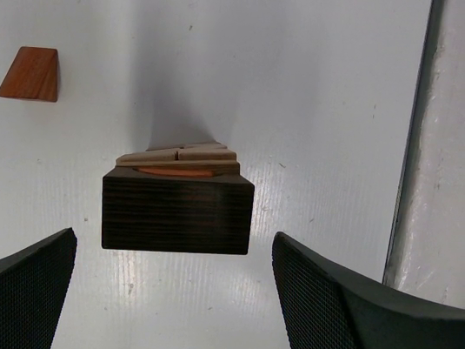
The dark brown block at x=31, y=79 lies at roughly 251 mm from the camera.
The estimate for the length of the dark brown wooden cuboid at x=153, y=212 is 59 mm.
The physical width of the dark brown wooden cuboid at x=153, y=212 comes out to 30 mm.
